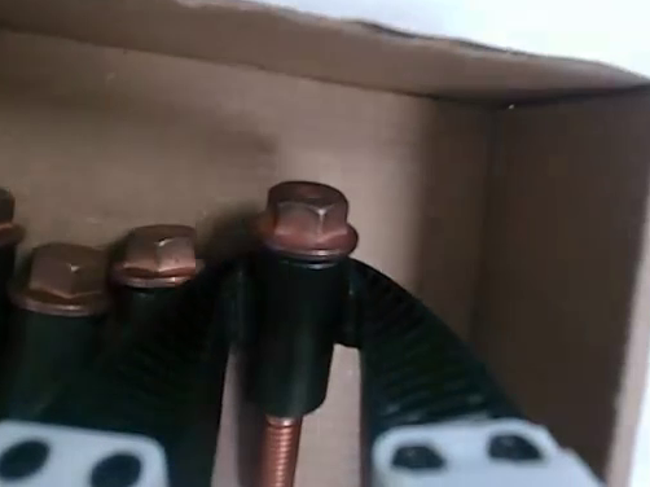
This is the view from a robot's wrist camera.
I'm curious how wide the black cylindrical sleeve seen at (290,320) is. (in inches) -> 0.7
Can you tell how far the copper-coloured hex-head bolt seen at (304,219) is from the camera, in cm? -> 10.9
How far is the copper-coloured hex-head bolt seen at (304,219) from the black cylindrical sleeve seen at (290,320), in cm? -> 2.1
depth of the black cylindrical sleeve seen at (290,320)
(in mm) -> 114
